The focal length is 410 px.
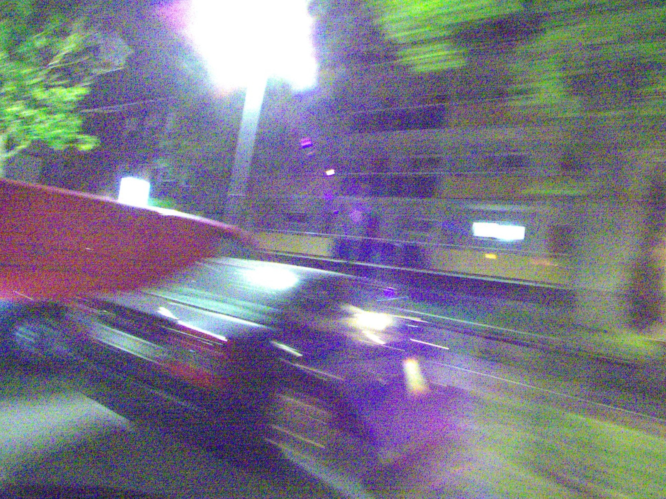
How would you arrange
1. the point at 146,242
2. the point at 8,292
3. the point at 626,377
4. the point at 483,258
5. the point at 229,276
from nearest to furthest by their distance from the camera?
1. the point at 229,276
2. the point at 8,292
3. the point at 146,242
4. the point at 626,377
5. the point at 483,258

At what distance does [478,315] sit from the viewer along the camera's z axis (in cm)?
1049

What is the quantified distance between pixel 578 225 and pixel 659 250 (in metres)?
9.50

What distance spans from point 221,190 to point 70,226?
58.6 feet

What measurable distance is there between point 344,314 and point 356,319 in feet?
0.58

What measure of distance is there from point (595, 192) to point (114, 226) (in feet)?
15.8

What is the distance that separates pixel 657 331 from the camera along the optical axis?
10.8 metres

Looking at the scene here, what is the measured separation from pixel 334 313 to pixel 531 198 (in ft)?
42.8

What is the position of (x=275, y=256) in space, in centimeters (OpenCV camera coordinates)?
(-302, 36, 2210)

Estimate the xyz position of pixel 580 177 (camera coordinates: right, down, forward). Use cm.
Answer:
(185, -52, 298)

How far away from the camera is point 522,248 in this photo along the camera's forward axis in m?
15.4

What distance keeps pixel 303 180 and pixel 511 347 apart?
13.5m

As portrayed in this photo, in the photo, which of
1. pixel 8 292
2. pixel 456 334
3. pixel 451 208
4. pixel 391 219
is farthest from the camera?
pixel 391 219

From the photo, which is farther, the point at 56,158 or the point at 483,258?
the point at 56,158

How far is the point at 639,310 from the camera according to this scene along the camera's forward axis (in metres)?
10.0

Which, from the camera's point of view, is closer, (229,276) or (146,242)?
(229,276)

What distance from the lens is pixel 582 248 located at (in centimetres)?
293

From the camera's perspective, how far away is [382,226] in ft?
61.6

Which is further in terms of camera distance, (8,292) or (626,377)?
(626,377)

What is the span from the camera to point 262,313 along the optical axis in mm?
4722

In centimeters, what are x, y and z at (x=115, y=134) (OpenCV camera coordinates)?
(-1425, -723, 2803)

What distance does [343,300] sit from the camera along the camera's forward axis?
160 inches

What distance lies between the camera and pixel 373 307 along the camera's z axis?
4.10 metres
